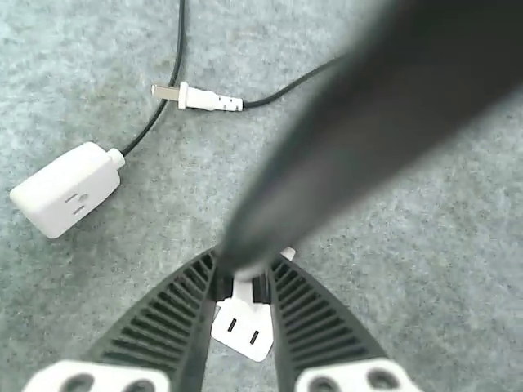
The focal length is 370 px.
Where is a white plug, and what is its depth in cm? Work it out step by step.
Location: (62, 192)
Edge pixels: (28, 218), (115, 149)
Apparent span = sqrt((115 - 28)^2 + (218 - 149)^2) = 111 px
Real span ≈ 5.6 cm
Distance = focal length * real span / apparent span = 370 * 5.6 / 111 = 18.7 cm
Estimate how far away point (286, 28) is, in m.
0.25
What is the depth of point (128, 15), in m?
0.26
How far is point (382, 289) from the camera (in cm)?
20.0
